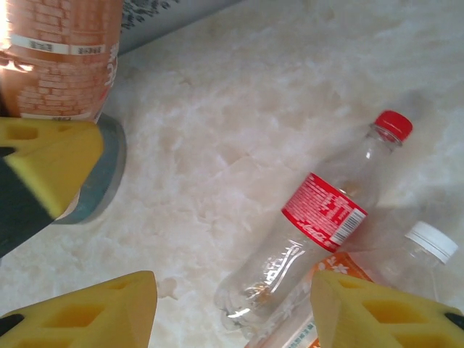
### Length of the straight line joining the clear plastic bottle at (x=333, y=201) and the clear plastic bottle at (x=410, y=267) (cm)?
9.3

